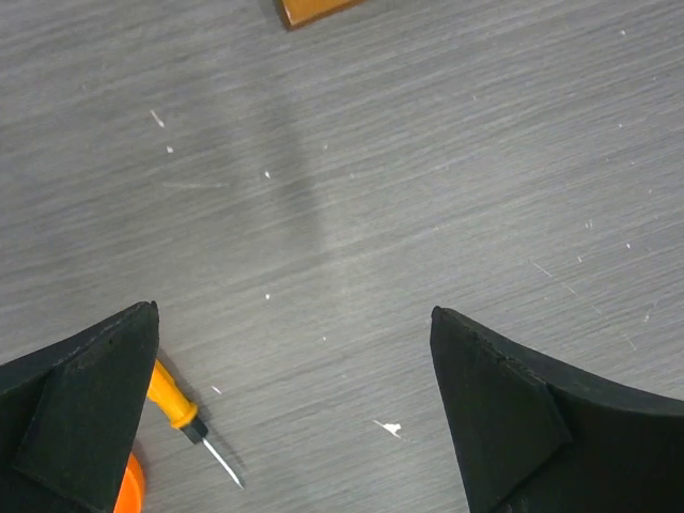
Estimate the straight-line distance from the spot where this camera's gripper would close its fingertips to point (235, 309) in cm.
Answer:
13.8

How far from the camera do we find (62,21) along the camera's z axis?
22.4 cm

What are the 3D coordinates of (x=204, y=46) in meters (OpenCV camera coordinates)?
(-0.074, -0.112, 0.241)

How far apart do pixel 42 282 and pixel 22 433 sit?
216mm

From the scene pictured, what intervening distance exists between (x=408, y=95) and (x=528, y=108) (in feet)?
0.242

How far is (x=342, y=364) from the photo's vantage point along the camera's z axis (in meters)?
0.299

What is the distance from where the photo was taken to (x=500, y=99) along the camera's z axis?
0.278 meters

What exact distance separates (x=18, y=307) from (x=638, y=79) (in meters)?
0.392

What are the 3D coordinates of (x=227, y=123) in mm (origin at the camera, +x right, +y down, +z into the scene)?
(-64, -74, 252)

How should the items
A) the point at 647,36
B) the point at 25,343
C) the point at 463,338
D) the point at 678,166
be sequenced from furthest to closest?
the point at 678,166, the point at 647,36, the point at 25,343, the point at 463,338

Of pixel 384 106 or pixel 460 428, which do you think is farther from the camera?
pixel 384 106

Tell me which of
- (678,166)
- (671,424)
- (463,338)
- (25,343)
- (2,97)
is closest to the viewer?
(671,424)

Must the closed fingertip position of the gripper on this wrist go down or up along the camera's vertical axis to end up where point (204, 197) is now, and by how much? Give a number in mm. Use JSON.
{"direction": "up", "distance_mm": 53}

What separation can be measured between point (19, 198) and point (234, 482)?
223mm

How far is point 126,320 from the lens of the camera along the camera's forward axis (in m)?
0.120

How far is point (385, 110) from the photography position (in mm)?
267

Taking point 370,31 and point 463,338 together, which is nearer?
point 463,338

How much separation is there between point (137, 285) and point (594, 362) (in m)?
0.310

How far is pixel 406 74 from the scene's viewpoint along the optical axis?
26.5 centimetres

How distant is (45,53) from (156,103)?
6.0cm

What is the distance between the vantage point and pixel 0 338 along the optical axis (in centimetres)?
25.3

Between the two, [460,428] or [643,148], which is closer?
[460,428]

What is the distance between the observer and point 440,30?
0.862 ft

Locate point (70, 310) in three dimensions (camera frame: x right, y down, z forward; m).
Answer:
(-0.160, 0.032, 0.258)

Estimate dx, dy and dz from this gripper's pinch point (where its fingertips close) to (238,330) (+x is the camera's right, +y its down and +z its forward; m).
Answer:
(-0.048, 0.027, 0.132)

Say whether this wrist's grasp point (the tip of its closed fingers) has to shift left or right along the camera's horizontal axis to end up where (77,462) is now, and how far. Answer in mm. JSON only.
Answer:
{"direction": "left", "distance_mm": 39}

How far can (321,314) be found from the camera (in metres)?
0.288
